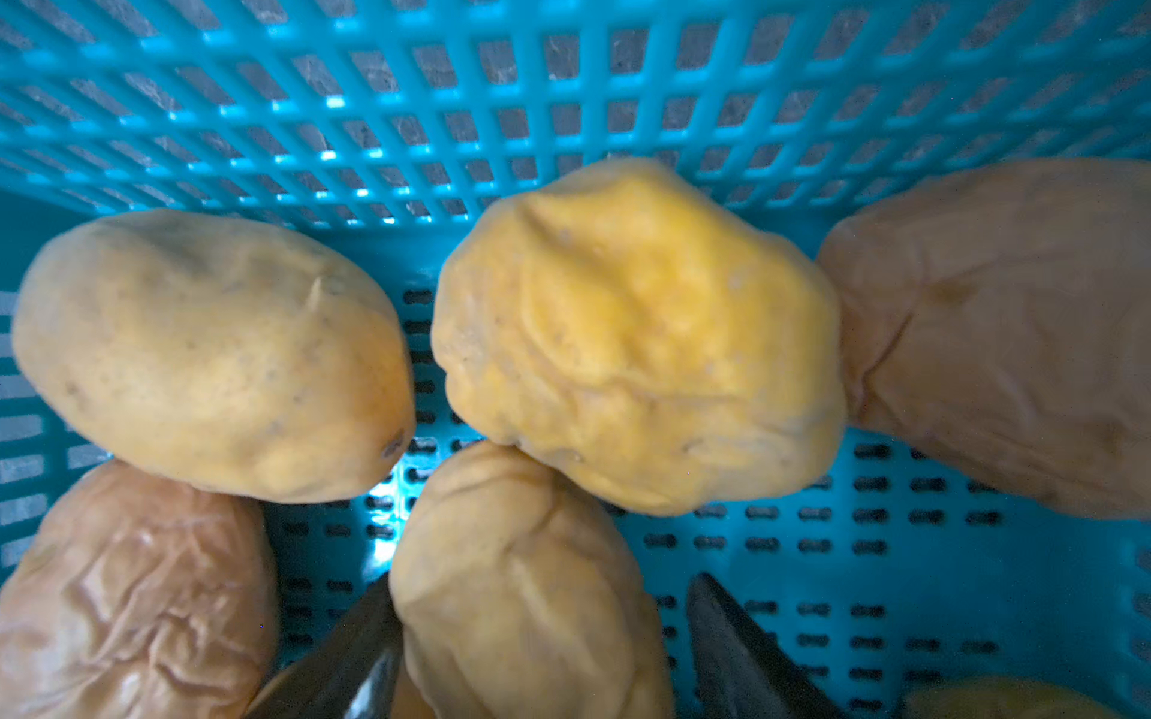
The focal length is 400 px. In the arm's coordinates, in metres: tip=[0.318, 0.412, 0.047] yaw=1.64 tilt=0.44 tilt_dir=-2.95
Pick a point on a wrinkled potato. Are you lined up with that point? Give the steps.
Wrinkled potato: pixel (511, 630)
Going straight down, the gripper lands at: (557, 589)
Offset right in the picture ≈ -0.006 m
Offset up in the picture ≈ 0.007 m, ignoring height (the point only appears below the landing spot because of the viewpoint)
Picture right, in the arm's axes = (cos(yaw), sin(yaw)) = (cos(1.64), sin(1.64)) = (-0.069, 0.998)
Picture up, in the arm's axes = (-sin(yaw), cos(yaw)) = (-0.998, -0.069)
Move = offset right × picture right + offset up × picture up = -0.006 × (-0.069, 0.998) + 0.007 × (-0.998, -0.069) = (-0.007, -0.006) m
Target = tip + move = (0.318, 0.412) + (-0.007, -0.006) = (0.311, 0.406) m
Distance to move = √((-0.007)² + (-0.006)²) = 0.009 m
Lined up (within 0.02 m)? 0.009 < 0.02, so yes
